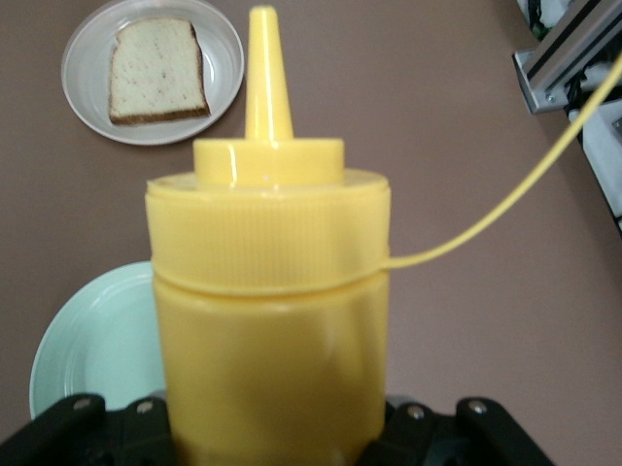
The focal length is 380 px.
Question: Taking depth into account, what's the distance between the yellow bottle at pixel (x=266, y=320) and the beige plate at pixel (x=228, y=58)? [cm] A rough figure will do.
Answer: The distance is about 43 cm.

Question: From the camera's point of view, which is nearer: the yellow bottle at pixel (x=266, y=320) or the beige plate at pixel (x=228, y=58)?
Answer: The yellow bottle is nearer.

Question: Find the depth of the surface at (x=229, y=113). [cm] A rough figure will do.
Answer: About 43 cm from the camera.

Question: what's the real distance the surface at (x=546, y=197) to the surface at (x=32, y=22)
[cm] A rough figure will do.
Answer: roughly 63 cm

